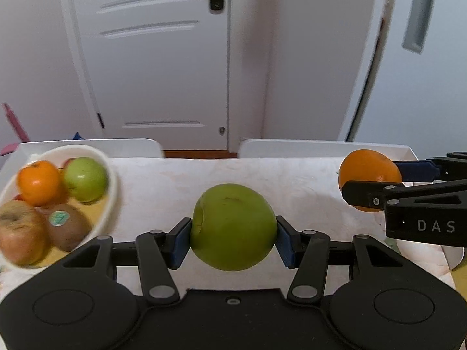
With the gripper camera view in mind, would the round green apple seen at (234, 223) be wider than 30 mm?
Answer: yes
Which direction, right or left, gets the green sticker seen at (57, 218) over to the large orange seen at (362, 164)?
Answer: right
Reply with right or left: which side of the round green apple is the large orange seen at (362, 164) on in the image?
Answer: right
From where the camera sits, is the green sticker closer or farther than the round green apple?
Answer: farther
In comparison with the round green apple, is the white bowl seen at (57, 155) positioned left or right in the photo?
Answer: left
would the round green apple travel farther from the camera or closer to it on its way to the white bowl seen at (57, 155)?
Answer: farther
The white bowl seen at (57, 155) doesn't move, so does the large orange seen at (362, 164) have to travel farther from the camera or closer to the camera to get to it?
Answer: farther
